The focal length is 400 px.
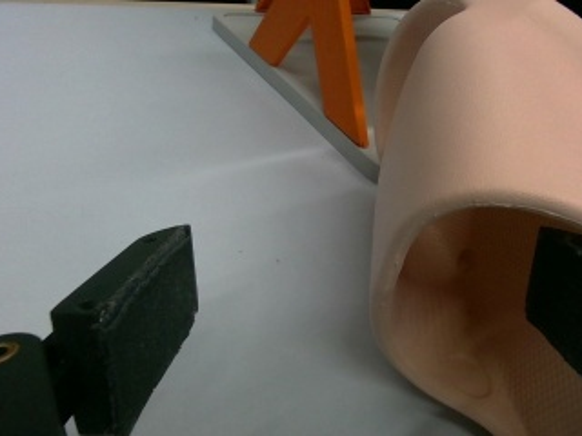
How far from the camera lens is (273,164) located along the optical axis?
22.4 centimetres

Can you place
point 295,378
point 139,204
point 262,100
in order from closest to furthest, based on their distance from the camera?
point 295,378 < point 139,204 < point 262,100

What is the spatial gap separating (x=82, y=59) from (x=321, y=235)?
214 mm

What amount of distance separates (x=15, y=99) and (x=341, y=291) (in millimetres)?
210

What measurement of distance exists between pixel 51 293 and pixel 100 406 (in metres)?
0.099

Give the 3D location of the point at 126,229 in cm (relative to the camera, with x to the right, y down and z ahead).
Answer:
(-6.9, 0.5, 17.5)

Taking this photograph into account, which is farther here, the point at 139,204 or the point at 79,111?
the point at 79,111

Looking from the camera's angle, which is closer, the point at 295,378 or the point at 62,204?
the point at 295,378

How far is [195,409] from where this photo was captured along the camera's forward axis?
12.5cm

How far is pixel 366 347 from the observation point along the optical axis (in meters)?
0.148

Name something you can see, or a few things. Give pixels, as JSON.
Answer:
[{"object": "slipper", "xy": [522, 164]}]

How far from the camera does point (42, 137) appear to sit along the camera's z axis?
212 millimetres

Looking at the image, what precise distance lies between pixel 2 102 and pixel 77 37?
0.101 metres

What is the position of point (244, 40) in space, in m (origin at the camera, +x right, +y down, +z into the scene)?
(-0.036, -0.142, 0.319)

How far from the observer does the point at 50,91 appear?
0.244 metres

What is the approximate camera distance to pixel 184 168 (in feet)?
0.692

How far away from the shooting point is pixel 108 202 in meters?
0.185

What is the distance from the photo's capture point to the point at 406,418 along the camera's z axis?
13.0 cm
